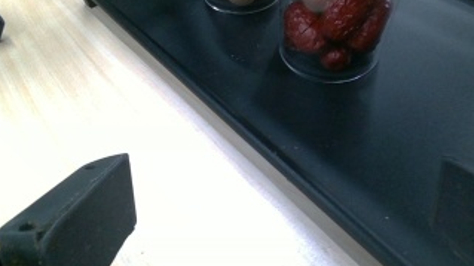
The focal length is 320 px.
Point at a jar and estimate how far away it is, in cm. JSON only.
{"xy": [338, 0], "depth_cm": 15.6}
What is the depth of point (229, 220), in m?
0.160
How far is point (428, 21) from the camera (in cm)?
22.1
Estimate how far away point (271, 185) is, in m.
0.169
